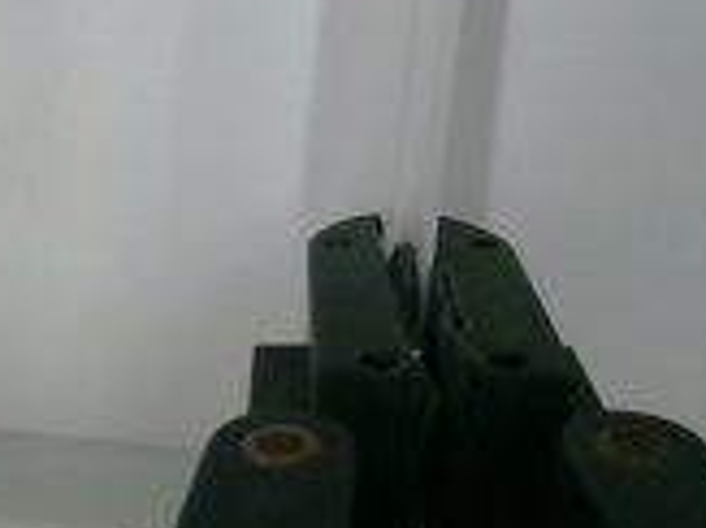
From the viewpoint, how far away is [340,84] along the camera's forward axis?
0.183 meters

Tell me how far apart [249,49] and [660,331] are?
94 millimetres

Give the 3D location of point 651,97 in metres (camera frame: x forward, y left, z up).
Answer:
(0.177, -0.055, 0.031)

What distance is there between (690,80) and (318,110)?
7.0 cm

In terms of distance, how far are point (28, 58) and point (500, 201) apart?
0.096m

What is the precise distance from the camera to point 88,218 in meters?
0.181

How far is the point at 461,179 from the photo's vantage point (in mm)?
181

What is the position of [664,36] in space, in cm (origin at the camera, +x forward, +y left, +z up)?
(17.6, -5.7, 4.2)

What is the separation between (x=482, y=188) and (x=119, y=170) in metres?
0.070

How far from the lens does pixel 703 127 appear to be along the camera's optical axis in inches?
6.94

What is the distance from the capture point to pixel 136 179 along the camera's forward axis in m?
0.182

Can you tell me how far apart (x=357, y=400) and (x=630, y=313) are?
0.110 m

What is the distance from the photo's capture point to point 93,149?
7.15 inches

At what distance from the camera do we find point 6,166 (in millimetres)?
181

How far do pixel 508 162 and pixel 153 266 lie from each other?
71mm

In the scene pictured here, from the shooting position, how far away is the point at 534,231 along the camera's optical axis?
7.07 inches

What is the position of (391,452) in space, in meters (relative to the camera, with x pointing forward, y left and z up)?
(0.080, -0.003, -0.016)

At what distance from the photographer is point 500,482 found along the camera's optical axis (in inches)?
3.17
